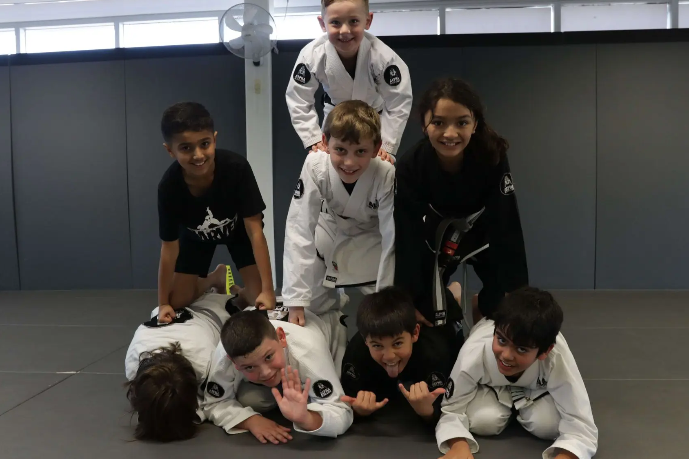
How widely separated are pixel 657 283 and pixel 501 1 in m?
3.29

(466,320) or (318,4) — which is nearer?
(466,320)

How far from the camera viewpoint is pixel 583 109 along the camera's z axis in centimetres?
553

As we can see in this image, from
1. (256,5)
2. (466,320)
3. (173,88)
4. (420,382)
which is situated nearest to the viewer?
(420,382)

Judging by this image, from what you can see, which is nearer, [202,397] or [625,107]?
[202,397]

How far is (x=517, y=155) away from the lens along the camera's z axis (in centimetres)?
560

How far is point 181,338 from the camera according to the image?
2577 millimetres

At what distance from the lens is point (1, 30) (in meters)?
6.57

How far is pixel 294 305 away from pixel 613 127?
437 centimetres

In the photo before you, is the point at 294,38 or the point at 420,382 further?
the point at 294,38

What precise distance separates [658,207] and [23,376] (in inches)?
216

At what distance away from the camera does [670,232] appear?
553 centimetres

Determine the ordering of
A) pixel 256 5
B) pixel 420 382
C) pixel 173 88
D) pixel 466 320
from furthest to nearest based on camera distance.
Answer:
pixel 173 88
pixel 256 5
pixel 466 320
pixel 420 382

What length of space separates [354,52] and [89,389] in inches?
83.6

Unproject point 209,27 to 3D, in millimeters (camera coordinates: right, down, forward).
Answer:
(-1514, -2264, 6319)

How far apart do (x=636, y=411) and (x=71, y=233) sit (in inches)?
220

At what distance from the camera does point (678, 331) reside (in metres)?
3.78

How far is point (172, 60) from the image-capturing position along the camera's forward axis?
5.84 metres

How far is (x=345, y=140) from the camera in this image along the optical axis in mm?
2298

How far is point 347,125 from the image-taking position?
228cm

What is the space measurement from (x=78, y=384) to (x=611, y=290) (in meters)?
4.84

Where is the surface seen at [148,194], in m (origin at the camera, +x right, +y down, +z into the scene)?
(-2.06, -0.37, 5.94)

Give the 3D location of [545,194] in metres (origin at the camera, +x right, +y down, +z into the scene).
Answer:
(1.99, -0.35, 5.57)
